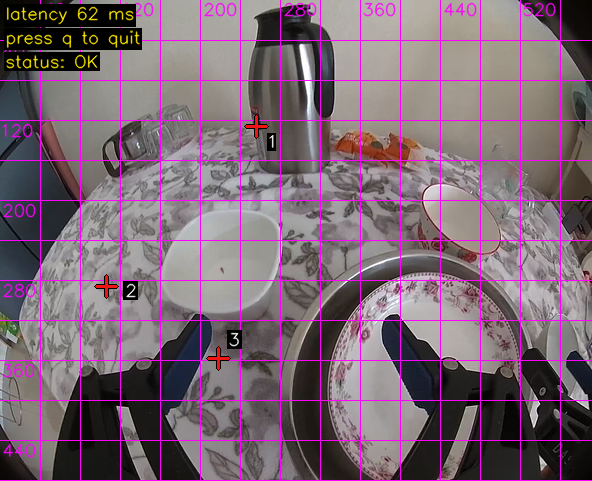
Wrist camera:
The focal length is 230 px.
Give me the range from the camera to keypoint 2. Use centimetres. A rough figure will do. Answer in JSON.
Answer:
{"answer_cm": 24}
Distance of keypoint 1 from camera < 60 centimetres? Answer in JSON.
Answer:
{"answer": true}
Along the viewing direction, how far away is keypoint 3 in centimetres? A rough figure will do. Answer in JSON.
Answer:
{"answer_cm": 19}
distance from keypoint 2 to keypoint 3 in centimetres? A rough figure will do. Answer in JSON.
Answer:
{"answer_cm": 21}
